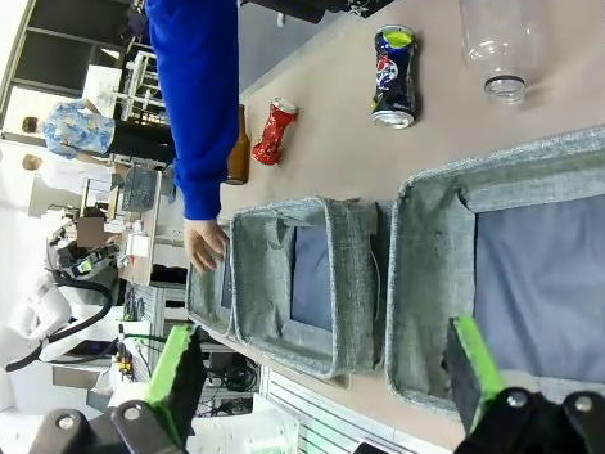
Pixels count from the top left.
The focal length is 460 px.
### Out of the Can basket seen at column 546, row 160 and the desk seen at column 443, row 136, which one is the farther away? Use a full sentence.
Of the Can basket seen at column 546, row 160 and the desk seen at column 443, row 136, the one with the larger depth is the desk.

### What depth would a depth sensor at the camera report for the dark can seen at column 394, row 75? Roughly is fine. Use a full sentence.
From the lens, the dark can seen at column 394, row 75 is about 565 mm away.

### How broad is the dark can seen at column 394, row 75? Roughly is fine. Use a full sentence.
Edge to edge, the dark can seen at column 394, row 75 spans 50 mm.

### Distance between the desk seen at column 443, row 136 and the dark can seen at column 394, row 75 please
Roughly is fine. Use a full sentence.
The actual distance between the desk seen at column 443, row 136 and the dark can seen at column 394, row 75 is close to 102 mm.

